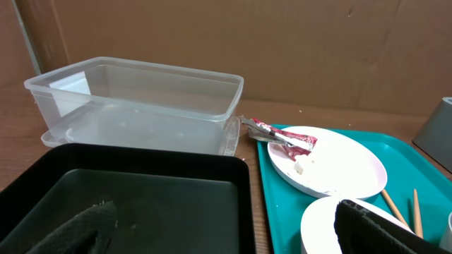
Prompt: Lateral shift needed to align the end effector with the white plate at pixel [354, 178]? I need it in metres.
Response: 0.200 metres right

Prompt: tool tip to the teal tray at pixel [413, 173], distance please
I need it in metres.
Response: 0.439 metres

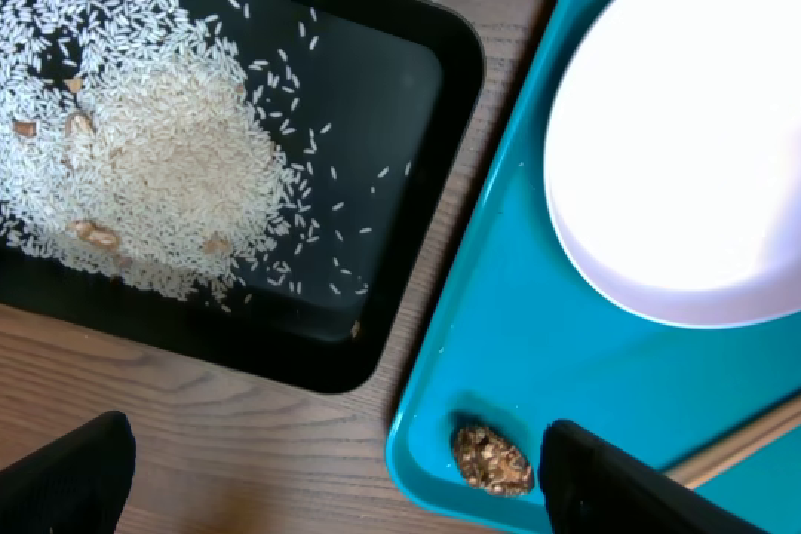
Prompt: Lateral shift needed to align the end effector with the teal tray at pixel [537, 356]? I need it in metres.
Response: 0.116 metres right

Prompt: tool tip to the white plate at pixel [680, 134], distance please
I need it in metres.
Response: 0.240 metres

